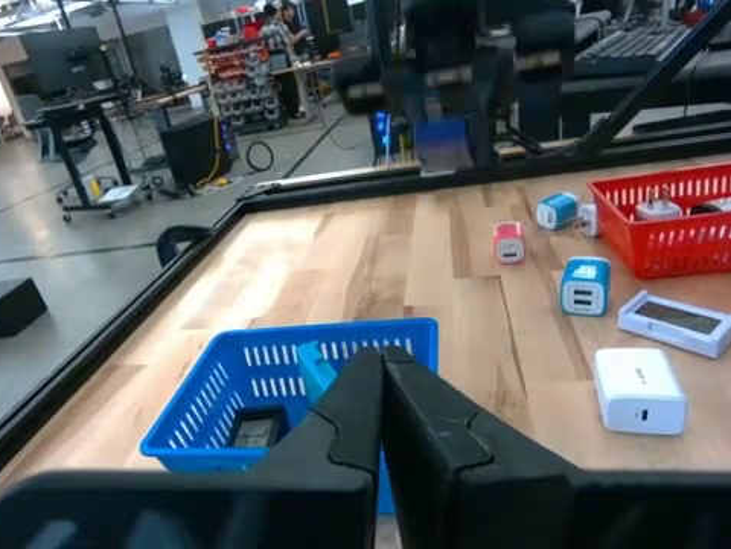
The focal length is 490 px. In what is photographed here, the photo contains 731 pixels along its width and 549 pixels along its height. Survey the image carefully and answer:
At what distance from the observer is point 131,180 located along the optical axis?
167.67 inches

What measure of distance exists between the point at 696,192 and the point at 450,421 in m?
0.521

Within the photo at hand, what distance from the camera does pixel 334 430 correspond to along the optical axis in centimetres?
6.7

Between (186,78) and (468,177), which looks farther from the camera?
(186,78)

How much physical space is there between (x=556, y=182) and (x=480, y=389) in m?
0.417

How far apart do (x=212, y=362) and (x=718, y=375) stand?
31.7cm

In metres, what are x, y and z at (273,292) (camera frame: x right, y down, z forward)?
(-0.097, 0.019, 0.515)

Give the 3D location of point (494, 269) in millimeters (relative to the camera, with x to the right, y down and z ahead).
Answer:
(122, -5, 480)

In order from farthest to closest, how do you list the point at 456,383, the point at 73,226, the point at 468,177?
1. the point at 73,226
2. the point at 468,177
3. the point at 456,383

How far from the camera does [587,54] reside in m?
0.953

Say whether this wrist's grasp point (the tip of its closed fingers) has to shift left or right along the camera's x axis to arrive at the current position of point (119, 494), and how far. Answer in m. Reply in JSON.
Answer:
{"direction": "left", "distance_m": 0.020}

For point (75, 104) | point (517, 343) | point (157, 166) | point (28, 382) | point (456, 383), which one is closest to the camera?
point (456, 383)

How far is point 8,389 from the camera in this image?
1.926m

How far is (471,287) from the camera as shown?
0.457 meters

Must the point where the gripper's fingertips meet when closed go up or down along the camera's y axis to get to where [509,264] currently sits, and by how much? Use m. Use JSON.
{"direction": "up", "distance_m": 0.029}

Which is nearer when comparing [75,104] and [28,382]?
[28,382]

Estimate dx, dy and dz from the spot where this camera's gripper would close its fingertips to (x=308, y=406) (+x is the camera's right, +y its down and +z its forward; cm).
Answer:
(-4.3, 7.1, 22.9)

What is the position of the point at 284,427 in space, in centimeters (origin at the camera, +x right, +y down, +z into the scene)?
(-5.3, 9.9, 31.4)

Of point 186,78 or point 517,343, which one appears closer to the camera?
point 517,343

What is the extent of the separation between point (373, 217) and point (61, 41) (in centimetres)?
360.7

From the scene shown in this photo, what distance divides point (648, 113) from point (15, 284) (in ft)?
9.335

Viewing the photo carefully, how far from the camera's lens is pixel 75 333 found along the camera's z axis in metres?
2.286

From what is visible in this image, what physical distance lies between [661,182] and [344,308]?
326 millimetres

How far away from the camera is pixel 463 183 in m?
0.712

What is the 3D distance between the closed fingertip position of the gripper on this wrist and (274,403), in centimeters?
25.4

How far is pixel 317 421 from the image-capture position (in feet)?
0.228

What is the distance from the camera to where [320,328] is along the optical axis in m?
0.326
